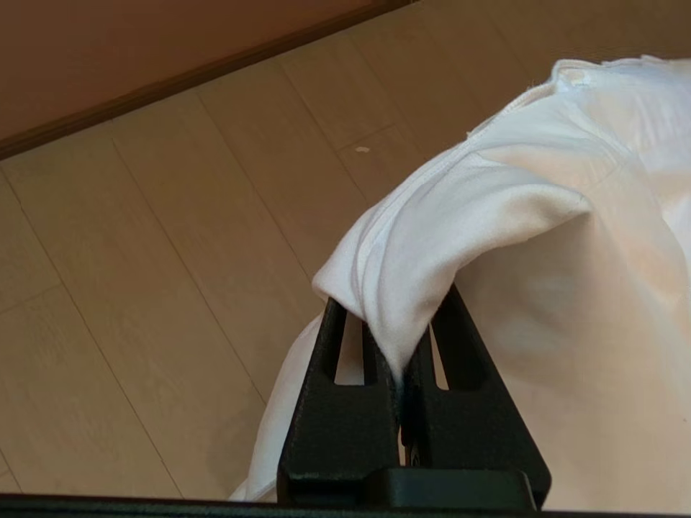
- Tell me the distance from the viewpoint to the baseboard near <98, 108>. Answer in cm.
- 90 centimetres.
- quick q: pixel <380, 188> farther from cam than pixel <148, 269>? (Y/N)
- Y.
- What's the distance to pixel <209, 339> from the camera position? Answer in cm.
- 88 centimetres.
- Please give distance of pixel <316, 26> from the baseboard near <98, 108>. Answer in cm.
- 50 centimetres.
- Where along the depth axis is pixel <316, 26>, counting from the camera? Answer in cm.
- 106 centimetres.
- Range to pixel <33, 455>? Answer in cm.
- 78 centimetres.
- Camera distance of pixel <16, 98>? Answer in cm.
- 78 centimetres.
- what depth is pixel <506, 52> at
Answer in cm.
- 122 centimetres.
